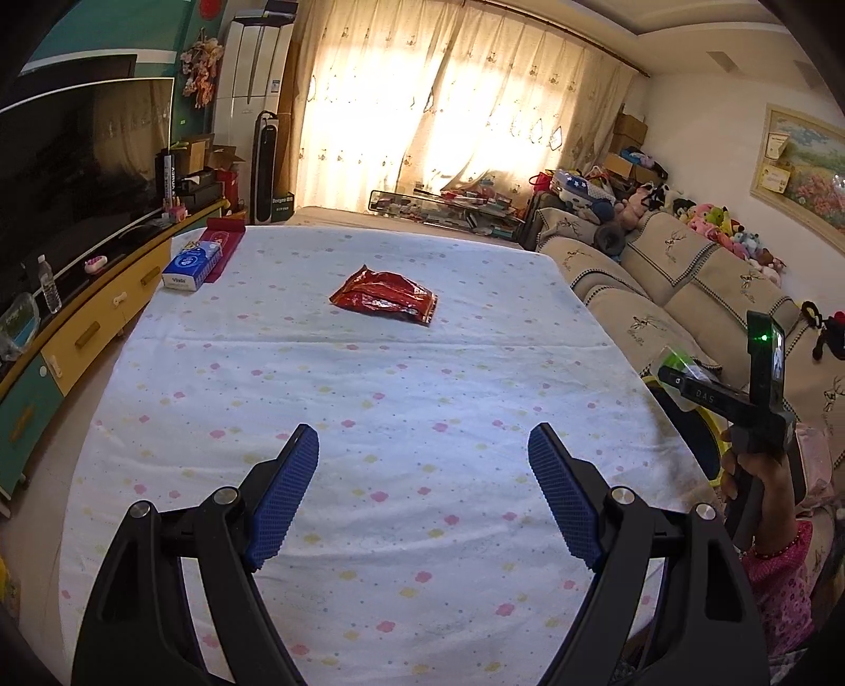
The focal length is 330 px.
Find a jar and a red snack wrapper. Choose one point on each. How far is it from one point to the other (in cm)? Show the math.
Jar: at (674, 362), depth ≈ 28.6 cm
Red snack wrapper: at (386, 298), depth ≈ 35.3 cm
Difference in the image plane ≈ 33.3 cm
Depth difference = 35.3 − 28.6 = 6.7 cm
Total distance = √(difference in the image plane² + depth difference²) = √(33.3² + 6.7²) = 34.0 cm
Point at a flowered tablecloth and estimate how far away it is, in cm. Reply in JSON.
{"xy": [370, 422], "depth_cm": 23.5}
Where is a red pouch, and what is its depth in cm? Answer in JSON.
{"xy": [222, 248], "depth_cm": 37.1}
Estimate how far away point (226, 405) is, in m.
0.214
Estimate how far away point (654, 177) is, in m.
1.807
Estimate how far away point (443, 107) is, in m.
2.196
